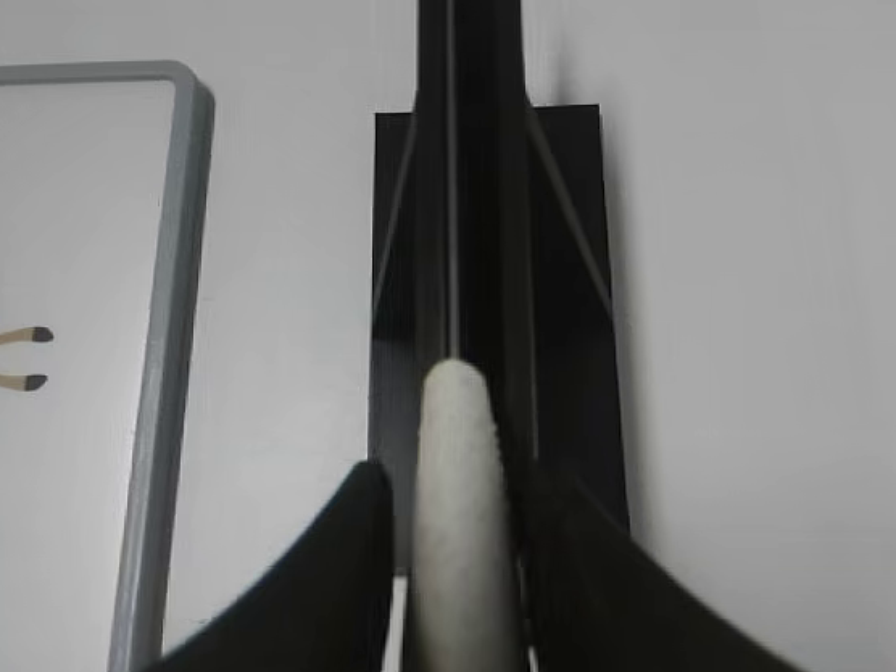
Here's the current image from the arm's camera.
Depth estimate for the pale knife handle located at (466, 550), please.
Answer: The pale knife handle located at (466, 550) has a depth from the camera of 9.7 centimetres.
